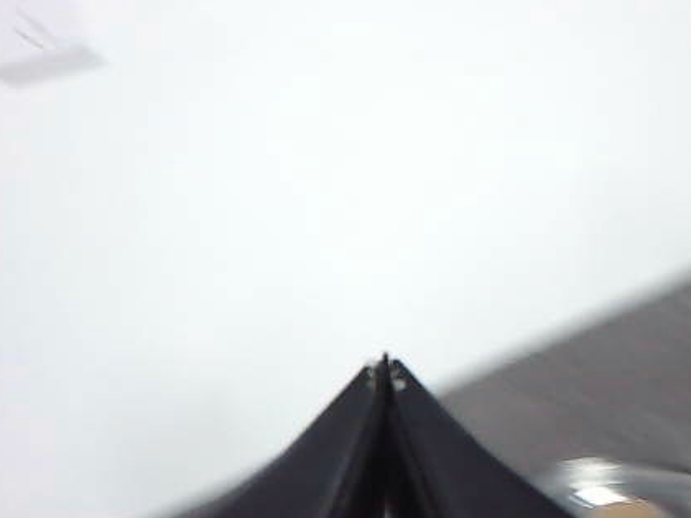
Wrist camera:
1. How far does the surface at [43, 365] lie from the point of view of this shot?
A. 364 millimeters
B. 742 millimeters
B.
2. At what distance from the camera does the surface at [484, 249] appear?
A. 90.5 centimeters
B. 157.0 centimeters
A.
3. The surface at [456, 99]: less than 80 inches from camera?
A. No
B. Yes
B.
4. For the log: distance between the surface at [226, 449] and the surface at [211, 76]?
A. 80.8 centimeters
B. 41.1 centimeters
B.
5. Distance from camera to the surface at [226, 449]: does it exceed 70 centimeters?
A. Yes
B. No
A.
